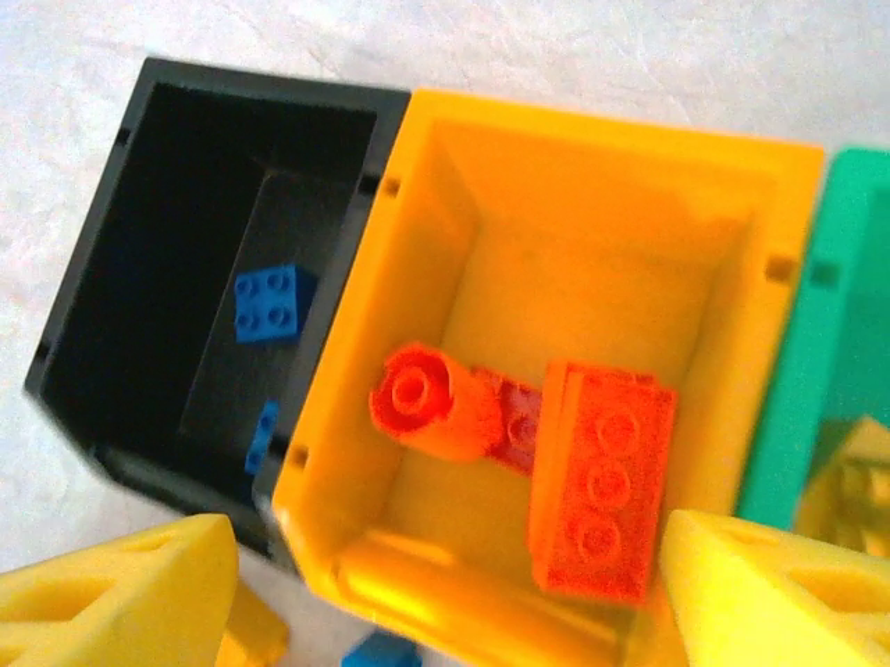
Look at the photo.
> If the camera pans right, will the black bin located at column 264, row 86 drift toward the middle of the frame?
no
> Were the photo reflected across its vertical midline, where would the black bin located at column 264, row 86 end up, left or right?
right
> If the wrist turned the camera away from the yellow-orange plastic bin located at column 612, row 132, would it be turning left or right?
left
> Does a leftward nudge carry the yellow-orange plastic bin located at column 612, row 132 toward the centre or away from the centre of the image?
toward the centre
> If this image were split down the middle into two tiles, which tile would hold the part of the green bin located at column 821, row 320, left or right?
right
